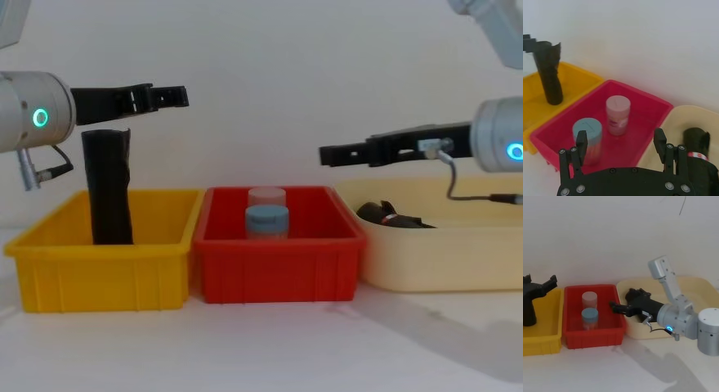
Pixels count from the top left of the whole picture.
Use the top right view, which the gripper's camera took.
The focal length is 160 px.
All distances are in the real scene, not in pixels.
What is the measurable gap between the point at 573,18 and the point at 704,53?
0.36 meters

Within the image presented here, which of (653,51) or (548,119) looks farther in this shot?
(653,51)

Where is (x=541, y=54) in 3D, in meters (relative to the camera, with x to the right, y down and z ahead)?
(-0.171, -0.095, 0.339)

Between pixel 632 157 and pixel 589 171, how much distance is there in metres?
0.09

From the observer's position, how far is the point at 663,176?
10.7 cm

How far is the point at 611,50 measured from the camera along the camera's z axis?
442 mm

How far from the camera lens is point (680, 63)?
0.36 m

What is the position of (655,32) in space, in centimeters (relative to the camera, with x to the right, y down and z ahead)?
(7.5, -14.4, 35.6)

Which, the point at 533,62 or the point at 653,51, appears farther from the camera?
the point at 533,62

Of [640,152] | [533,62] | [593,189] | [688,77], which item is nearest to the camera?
[593,189]

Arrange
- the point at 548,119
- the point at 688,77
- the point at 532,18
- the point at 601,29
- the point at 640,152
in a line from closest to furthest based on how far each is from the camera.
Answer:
the point at 640,152 → the point at 548,119 → the point at 688,77 → the point at 601,29 → the point at 532,18

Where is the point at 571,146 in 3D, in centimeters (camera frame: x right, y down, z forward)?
(-10.6, 10.2, 33.5)

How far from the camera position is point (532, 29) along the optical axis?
1.938 ft

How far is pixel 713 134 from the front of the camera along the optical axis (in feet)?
1.18

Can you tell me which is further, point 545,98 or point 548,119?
point 545,98

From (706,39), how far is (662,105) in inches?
6.11

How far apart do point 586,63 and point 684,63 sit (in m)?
0.30

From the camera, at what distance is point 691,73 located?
35.9 cm

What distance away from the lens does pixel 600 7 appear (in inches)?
15.58

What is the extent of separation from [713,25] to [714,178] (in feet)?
0.86

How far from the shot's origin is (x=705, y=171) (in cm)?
26.5

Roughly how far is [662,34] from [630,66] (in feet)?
0.39

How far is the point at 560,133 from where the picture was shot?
1.059ft
